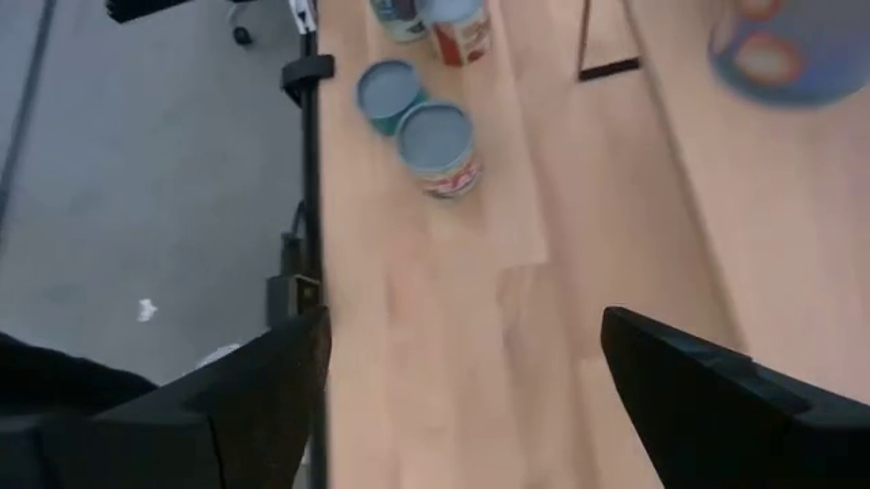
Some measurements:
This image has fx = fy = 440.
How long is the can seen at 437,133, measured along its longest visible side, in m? 0.079 m
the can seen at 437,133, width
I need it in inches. 2.2 in
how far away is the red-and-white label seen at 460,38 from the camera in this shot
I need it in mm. 390 mm
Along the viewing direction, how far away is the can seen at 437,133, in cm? 34.8 cm
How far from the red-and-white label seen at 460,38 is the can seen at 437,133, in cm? 10.7 cm
